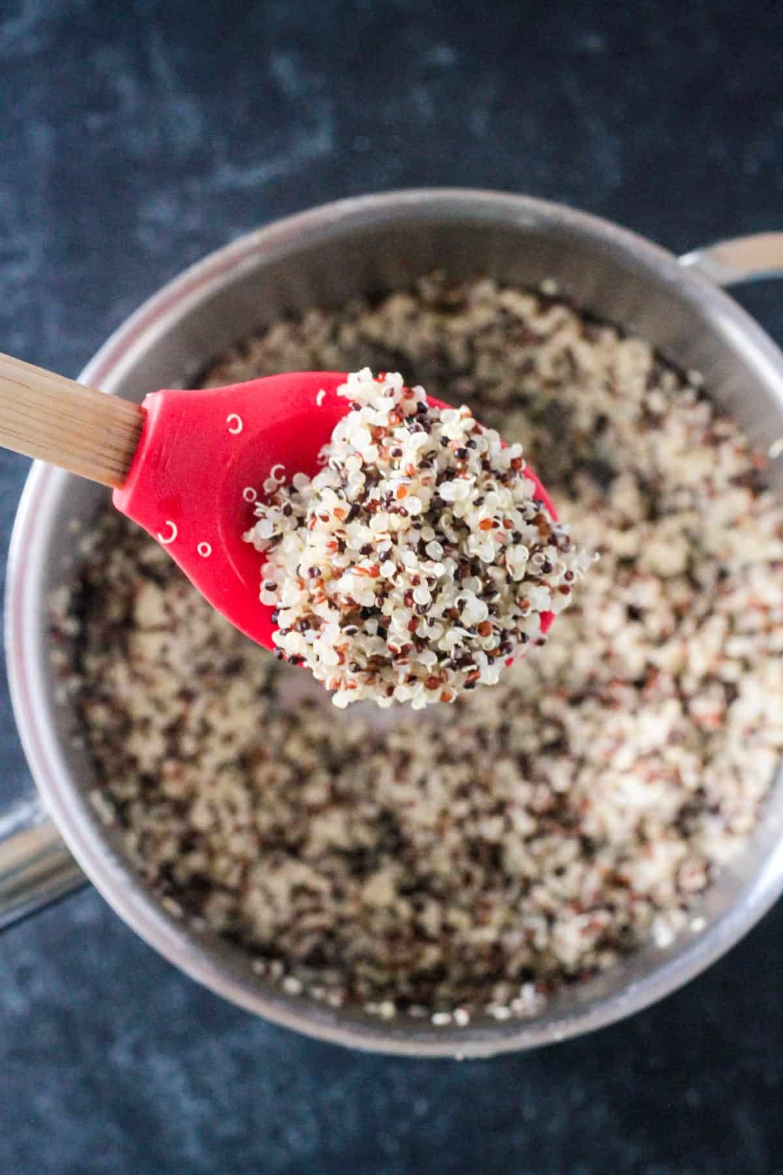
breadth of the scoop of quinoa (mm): 60
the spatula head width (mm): 45
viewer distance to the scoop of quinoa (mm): 288
